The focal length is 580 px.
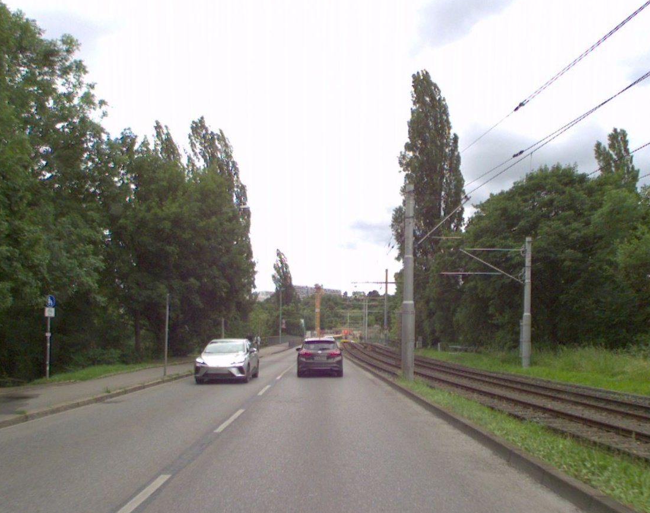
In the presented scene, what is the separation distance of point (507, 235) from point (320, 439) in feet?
102

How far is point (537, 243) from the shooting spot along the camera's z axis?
33.6m

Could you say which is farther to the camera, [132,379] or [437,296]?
[437,296]

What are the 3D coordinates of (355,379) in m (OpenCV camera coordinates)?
(1.04, 4.29, 19.67)

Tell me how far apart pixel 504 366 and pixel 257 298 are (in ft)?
148

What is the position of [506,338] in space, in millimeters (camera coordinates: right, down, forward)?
(13992, 6396, 44329)

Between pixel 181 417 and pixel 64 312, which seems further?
pixel 64 312

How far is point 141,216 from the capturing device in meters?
28.0

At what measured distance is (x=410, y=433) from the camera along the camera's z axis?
342 inches

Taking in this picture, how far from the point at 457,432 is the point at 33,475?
19.6 feet

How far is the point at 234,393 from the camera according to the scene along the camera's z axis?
15.2m

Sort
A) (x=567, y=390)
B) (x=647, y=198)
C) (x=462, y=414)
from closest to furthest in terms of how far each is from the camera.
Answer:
1. (x=462, y=414)
2. (x=567, y=390)
3. (x=647, y=198)

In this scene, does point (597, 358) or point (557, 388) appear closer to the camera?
point (557, 388)

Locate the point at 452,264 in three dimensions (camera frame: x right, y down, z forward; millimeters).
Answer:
(10973, 881, 50449)

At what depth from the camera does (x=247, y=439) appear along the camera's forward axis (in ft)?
27.1

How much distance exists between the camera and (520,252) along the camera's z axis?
34437 mm

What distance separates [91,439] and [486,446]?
5.72m

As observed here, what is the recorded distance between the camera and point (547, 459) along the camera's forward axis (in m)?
6.42

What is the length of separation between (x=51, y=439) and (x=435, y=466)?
5.92m

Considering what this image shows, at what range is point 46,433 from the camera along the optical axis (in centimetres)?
899

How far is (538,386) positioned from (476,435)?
674 inches

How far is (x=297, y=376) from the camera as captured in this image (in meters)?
21.3

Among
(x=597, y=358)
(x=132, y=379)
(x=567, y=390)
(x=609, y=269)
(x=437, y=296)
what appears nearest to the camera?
(x=132, y=379)
